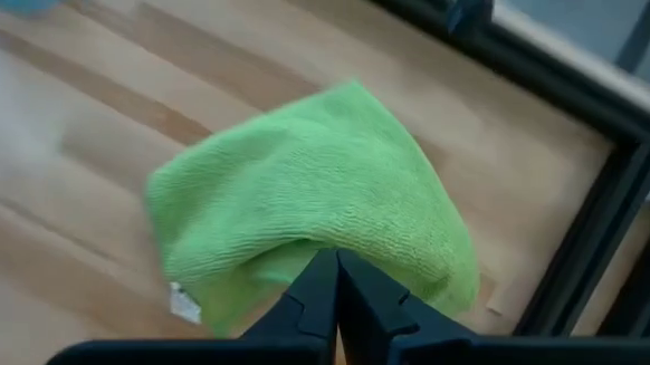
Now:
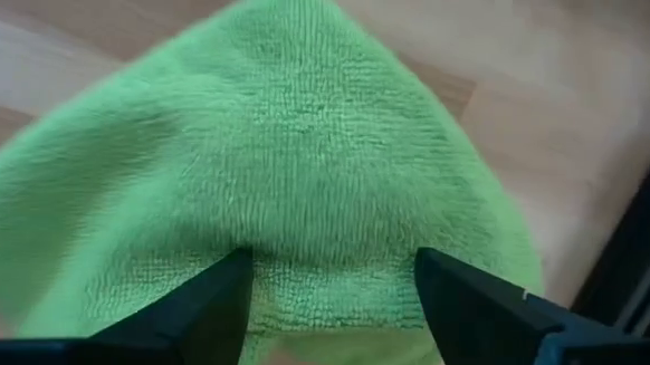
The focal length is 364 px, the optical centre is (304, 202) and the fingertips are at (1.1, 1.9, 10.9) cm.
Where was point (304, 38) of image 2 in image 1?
[355, 108]
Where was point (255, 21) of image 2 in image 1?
[334, 100]
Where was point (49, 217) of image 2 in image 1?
[205, 183]
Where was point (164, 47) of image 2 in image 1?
[287, 106]
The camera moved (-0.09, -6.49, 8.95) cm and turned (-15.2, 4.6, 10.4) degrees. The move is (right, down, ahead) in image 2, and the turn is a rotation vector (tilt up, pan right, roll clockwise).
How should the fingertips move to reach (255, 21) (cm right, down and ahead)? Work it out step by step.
In image 1: (334, 100)
Lens distortion: small
With the camera's turn undone = (334, 100) rotated by (15.2, -4.6, -10.4) degrees = (276, -16)
Shift in y = -16 - 21 = -37 px
Pixels from centre = -16 - 202 = -218 px
Depth = (focal length × move down - pixels from centre × move ahead) / shift = (364 × (-6.49) - (-218) × 8.95) / (-37) = (-2362.36 - (-1951.1)) / (-37) = -411.26 / (-37) = 11.1 cm
Right of the camera = (x - centre x) × depth / focal length = (255 - 304) × 11.1 / 364 = -1.5 cm
Down from the camera = (y - centre y) × depth / focal length = (21 - 202) × 11.1 / 364 = -5.5 cm
From the fingertips = (right, down, depth) - fingertips = (-1.5, -5.5, 11.1) - (1.1, 1.9, 10.9) = (-2.6, -7.4, 0.2) cm
If I closed now, would that point be between the fingertips? no
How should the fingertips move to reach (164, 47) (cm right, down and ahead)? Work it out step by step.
In image 1: (287, 106)
Lens distortion: small
With the camera's turn undone = (287, 106) rotated by (15.2, -4.6, -10.4) degrees = (225, -1)
Shift in x = 225 - 164 = 61 px
Pixels from centre = 225 - 304 = -79 px
Depth = (focal length × move right - pixels from centre × move ahead) / shift = (364 × (-0.09) - (-79) × 8.95) / 61 = (-32.76 - (-707.05)) / 61 = 674.29 / 61 = 11.1 cm
Right of the camera = (x - centre x) × depth / focal length = (164 - 304) × 11.1 / 364 = -4.3 cm
Down from the camera = (y - centre y) × depth / focal length = (47 - 202) × 11.1 / 364 = -4.7 cm
From the fingertips = (right, down, depth) - fingertips = (-4.3, -4.7, 11.1) - (1.1, 1.9, 10.9) = (-5.4, -6.6, 0.2) cm
If I closed now, would that point be between the fingertips? no
